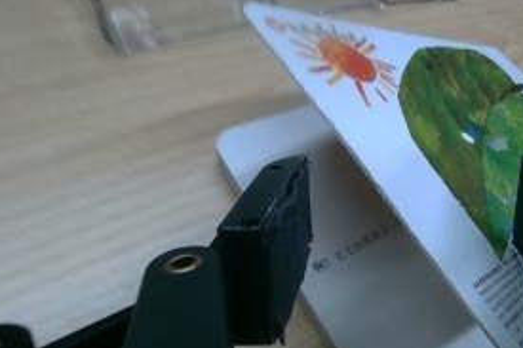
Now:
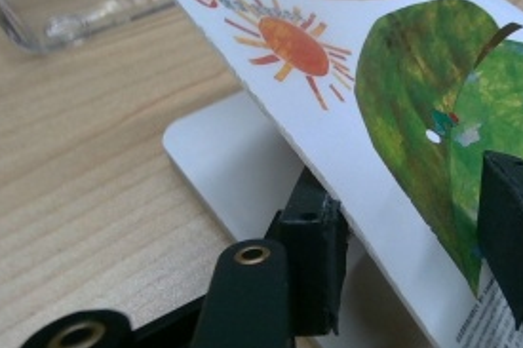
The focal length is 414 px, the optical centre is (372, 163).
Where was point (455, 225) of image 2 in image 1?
moved
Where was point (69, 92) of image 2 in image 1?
[139, 87]
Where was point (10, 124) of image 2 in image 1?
[89, 106]
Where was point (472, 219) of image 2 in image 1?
moved
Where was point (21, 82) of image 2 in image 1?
[102, 72]
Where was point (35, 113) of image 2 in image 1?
[109, 100]
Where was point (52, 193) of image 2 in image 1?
[115, 169]
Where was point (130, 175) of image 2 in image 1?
[180, 166]
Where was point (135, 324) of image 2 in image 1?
hidden
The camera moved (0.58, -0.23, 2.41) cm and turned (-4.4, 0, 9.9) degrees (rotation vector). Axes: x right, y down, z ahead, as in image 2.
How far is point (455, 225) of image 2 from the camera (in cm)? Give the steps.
Match in image 1: it moved, so can't triangulate
Depth ≈ 9.8 cm
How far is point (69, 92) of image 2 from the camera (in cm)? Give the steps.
Match in image 1: (139, 87)
Lens distortion: small
Corrected for the turn = (139, 87) rotated by (4.4, 0, -9.9) degrees = (123, 96)
Parallax in x = 123 - 69 = 54 px
Pixels from centre = 123 - 372 = -249 px
Depth = (focal length · move right - pixels from centre · move ahead) / parallax = (414 · 0.58 - (-249) · 2.41) / 54 = (240.12 - (-600.09)) / 54 = 840.21 / 54 = 15.6 cm
